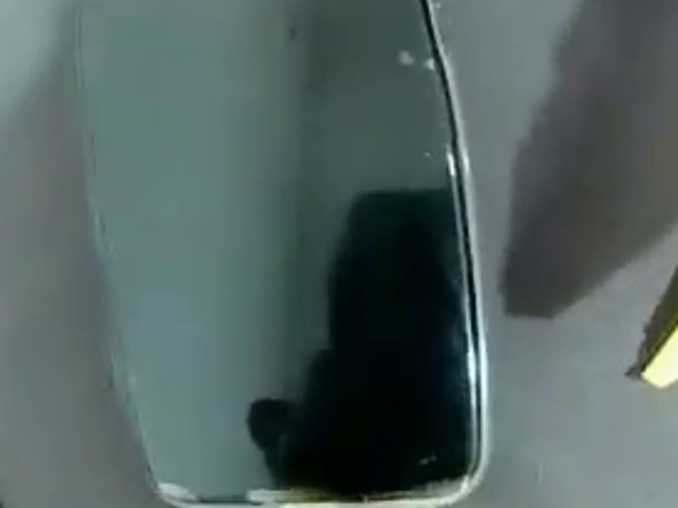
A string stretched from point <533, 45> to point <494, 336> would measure 2.4 in.
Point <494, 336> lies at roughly 3.8 in from the camera.
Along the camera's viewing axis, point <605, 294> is 3.7 in out.
